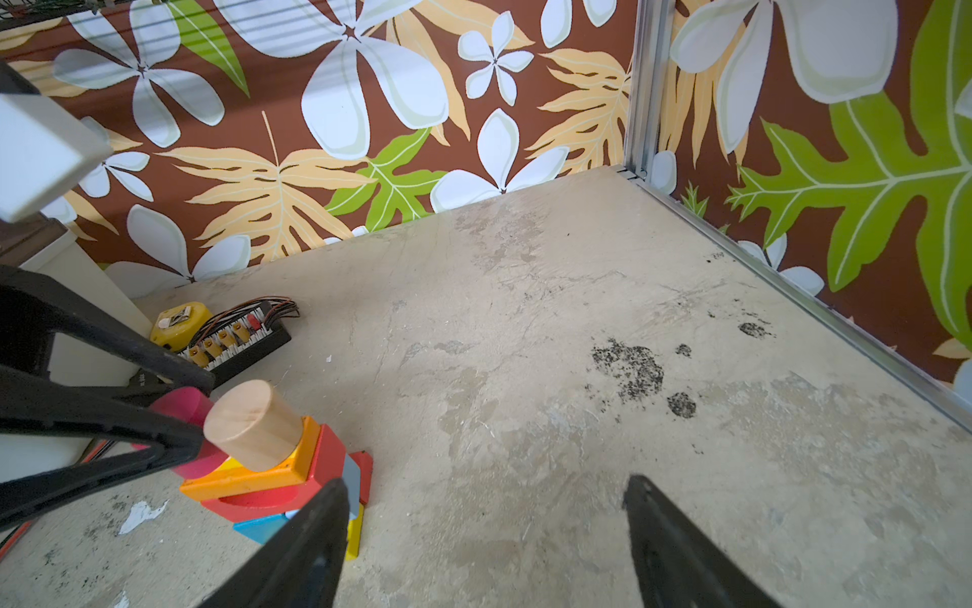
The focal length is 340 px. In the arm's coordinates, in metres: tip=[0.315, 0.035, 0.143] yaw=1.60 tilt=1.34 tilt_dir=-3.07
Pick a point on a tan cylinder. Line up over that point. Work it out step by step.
Tan cylinder: pixel (251, 426)
Spot straight below the gripper: below the image
Offset right in the image ≈ -0.103 m
Offset up in the image ≈ 0.041 m
Image right, in the arm's axes = (cos(yaw), sin(yaw)) = (cos(1.60), sin(1.60)) = (-0.029, 1.000)
Image up, in the arm's axes = (-sin(yaw), cos(yaw)) = (-1.000, -0.029)
Move = offset right × image right + offset up × image up = -0.103 × (-0.029, 1.000) + 0.041 × (-1.000, -0.029) = (-0.038, -0.104) m
Target = tip + move = (0.315, 0.035) + (-0.038, -0.104) = (0.277, -0.069) m
Distance to move = √((-0.038)² + (-0.104)²) = 0.111 m
Lined up to begin with (within 0.02 m)? 0.111 ≥ 0.02, so no
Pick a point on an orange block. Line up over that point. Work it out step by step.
Orange block: pixel (246, 477)
Spot straight below the gripper: below the image
Offset right in the image ≈ -0.122 m
Offset up in the image ≈ 0.036 m
Image right, in the arm's axes = (cos(yaw), sin(yaw)) = (cos(1.60), sin(1.60)) = (-0.029, 1.000)
Image up, in the arm's axes = (-sin(yaw), cos(yaw)) = (-1.000, -0.029)
Move = offset right × image right + offset up × image up = -0.122 × (-0.029, 1.000) + 0.036 × (-1.000, -0.029) = (-0.032, -0.123) m
Target = tip + move = (0.315, 0.035) + (-0.032, -0.123) = (0.283, -0.088) m
Distance to move = √((-0.032)² + (-0.123)²) = 0.127 m
Lined up to begin with (within 0.02 m)? 0.127 ≥ 0.02, so no
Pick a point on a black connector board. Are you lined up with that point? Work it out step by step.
Black connector board: pixel (236, 338)
Spot straight below the gripper: below the image
Offset right in the image ≈ -0.284 m
Offset up in the image ≈ 0.217 m
Image right, in the arm's axes = (cos(yaw), sin(yaw)) = (cos(1.60), sin(1.60)) = (-0.029, 1.000)
Image up, in the arm's axes = (-sin(yaw), cos(yaw)) = (-1.000, -0.029)
Move = offset right × image right + offset up × image up = -0.284 × (-0.029, 1.000) + 0.217 × (-1.000, -0.029) = (-0.209, -0.290) m
Target = tip + move = (0.315, 0.035) + (-0.209, -0.290) = (0.106, -0.255) m
Distance to move = √((-0.209)² + (-0.290)²) = 0.357 m
Lined up (within 0.02 m)? 0.357 ≥ 0.02, so no
